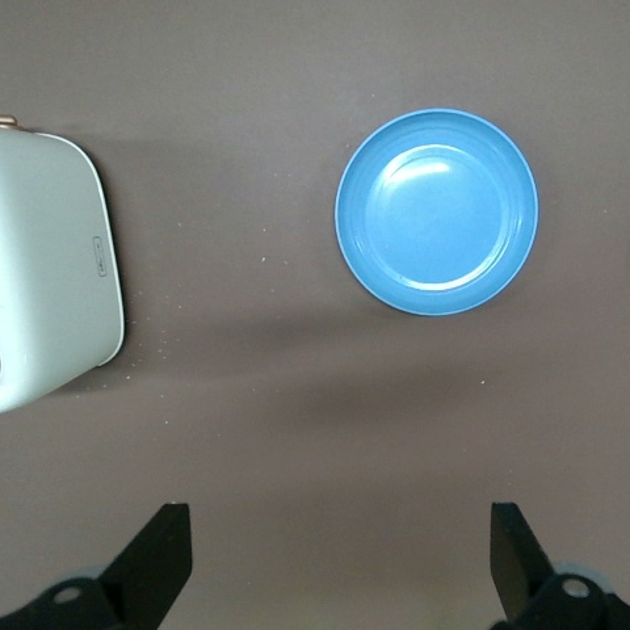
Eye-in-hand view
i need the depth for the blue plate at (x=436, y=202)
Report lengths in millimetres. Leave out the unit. 508
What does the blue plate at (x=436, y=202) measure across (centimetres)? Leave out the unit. 19.9
